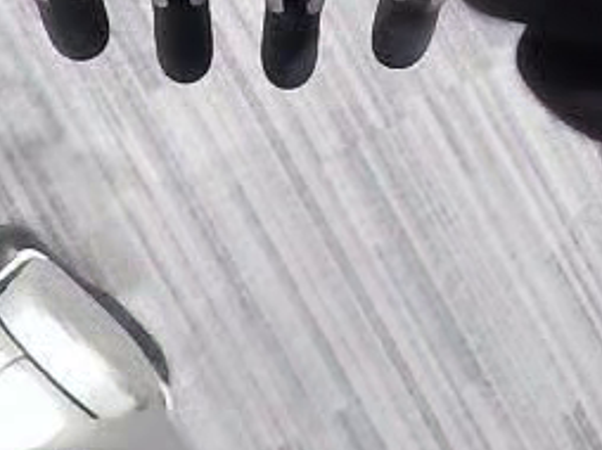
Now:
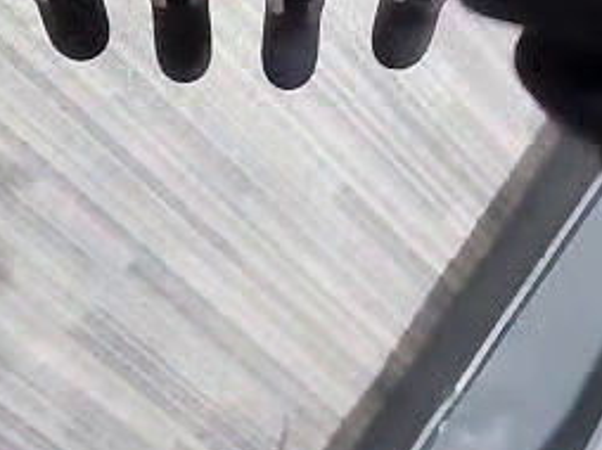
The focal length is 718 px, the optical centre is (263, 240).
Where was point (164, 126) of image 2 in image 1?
[416, 291]
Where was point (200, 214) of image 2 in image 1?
[423, 387]
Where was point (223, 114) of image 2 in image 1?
[477, 297]
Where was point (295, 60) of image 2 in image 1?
on the gripper
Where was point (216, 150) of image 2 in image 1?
[459, 329]
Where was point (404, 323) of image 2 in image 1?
out of view
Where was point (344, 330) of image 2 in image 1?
out of view
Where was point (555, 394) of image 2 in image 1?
out of view
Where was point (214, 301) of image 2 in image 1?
out of view
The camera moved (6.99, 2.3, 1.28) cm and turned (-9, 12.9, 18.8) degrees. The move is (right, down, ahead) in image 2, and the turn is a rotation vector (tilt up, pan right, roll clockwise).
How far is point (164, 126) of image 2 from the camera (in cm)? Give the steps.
Match in image 1: (416, 291)
Lens distortion: small
With the camera's turn undone = (416, 291) rotated by (9, -12.9, -18.8) degrees = (245, 155)
Disparity in x = 245 - 164 = 81 px
Pixels from centre = 245 - 263 = -18 px
Depth = (focal length × move right - pixels from centre × move ahead) / disparity = (718 × 6.99 - (-18) × 1.28) / 81 = (5018.82 - (-23.04)) / 81 = 5041.86 / 81 = 62.2 cm
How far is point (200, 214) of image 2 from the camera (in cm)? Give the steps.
Match in image 1: (423, 387)
Lens distortion: small
With the camera's turn undone = (423, 387) rotated by (9, -12.9, -18.8) degrees = (279, 240)
Disparity in x = 279 - 200 = 79 px
Pixels from centre = 279 - 263 = 16 px
Depth = (focal length × move right - pixels from centre × move ahead) / disparity = (718 × 6.99 - 16 × 1.28) / 79 = (5018.82 - 20.48) / 79 = 4998.34 / 79 = 63.3 cm
